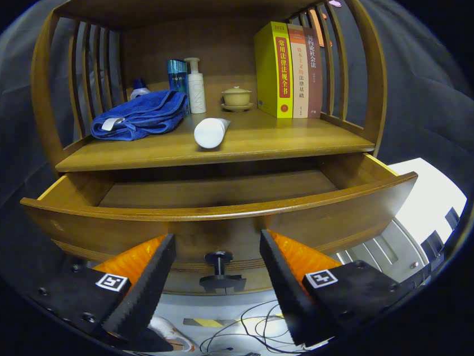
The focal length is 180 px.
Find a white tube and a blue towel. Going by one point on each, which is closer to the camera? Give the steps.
White tube: pixel (210, 132), depth ≈ 22.3 cm
Blue towel: pixel (139, 115), depth ≈ 30.1 cm
Comparison: 22.3 < 30.1
Closer to the camera: white tube
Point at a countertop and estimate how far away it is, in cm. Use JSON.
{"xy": [291, 141], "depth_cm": 24.7}
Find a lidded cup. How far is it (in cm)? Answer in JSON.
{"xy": [236, 96], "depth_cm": 43.5}
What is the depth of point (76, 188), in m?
0.258
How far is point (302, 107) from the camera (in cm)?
37.2
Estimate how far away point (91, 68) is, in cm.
31.5
